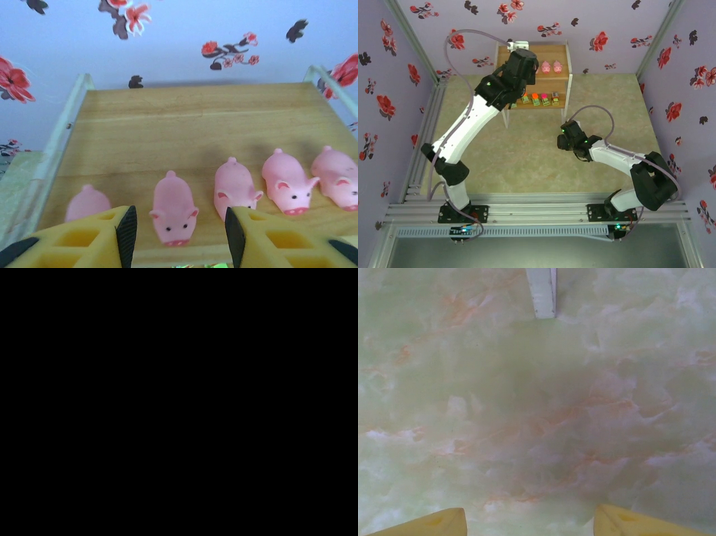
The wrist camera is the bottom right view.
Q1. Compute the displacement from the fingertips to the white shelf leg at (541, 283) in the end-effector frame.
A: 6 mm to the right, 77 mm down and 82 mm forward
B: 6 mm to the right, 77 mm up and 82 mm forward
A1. B: 6 mm to the right, 77 mm up and 82 mm forward

